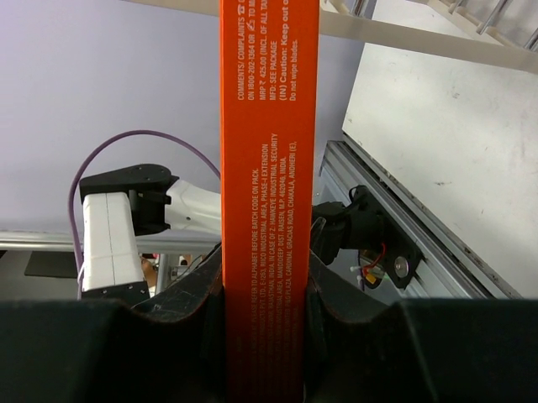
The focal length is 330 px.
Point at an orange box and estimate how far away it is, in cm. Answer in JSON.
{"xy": [267, 37], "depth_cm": 7.9}
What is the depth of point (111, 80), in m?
0.609
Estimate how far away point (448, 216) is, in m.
0.389
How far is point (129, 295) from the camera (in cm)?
30.0
